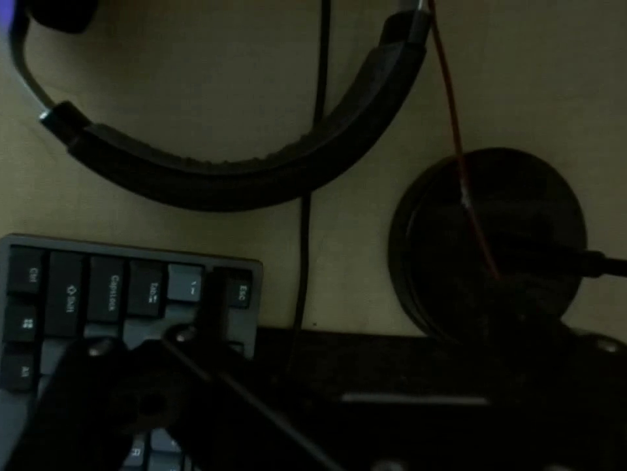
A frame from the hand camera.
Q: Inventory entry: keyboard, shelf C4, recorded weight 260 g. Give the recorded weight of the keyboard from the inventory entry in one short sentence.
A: The keyboard's recorded weight is 260 g.
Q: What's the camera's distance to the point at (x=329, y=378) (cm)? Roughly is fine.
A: Approximately 29 centimetres.
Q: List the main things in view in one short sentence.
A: A keyboard, a padded headband, a round black object, and some thin cables are on a light surface, with dark gripper parts in front.
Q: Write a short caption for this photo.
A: Dim desk seen past a robot gripper
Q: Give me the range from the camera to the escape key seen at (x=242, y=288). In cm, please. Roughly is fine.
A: Approximately 24 centimetres.
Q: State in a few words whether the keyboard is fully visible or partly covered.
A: Partly covered
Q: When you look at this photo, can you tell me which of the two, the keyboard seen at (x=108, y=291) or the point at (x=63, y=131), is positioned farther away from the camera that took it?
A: The keyboard seen at (x=108, y=291).
